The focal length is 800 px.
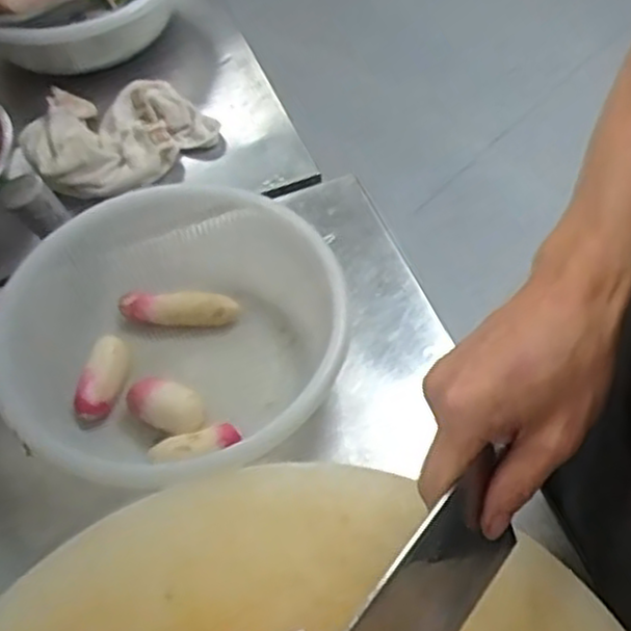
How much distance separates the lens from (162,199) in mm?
654

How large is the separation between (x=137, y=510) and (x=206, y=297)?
20.5 cm

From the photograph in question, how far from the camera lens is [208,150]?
0.783 meters

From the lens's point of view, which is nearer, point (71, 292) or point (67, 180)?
point (71, 292)

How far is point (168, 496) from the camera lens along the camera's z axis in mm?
511

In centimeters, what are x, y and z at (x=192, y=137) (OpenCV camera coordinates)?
(-12.0, -17.5, 78.4)

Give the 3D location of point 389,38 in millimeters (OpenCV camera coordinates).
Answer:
(197, -740, 2085)

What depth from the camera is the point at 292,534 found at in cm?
49.2

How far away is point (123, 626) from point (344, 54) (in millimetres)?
1765

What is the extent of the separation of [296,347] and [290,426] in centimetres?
13.8

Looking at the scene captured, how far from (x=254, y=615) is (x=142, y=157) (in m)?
0.437

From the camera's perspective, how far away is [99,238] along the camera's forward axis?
0.637 meters

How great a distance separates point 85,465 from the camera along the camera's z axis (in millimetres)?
524

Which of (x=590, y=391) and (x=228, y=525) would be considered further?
(x=228, y=525)

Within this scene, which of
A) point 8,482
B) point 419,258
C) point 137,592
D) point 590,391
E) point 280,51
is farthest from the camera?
point 280,51

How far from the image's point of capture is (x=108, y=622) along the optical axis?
473 mm

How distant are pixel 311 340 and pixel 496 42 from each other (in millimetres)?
1679

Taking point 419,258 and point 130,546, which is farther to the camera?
point 419,258

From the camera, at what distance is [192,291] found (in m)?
0.676

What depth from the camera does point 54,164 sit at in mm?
739

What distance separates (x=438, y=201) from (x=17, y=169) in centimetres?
112.8

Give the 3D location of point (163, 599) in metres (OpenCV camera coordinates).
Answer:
(-0.087, 0.163, 0.480)

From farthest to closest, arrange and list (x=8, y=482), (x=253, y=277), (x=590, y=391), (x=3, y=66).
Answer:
(x=3, y=66)
(x=253, y=277)
(x=8, y=482)
(x=590, y=391)
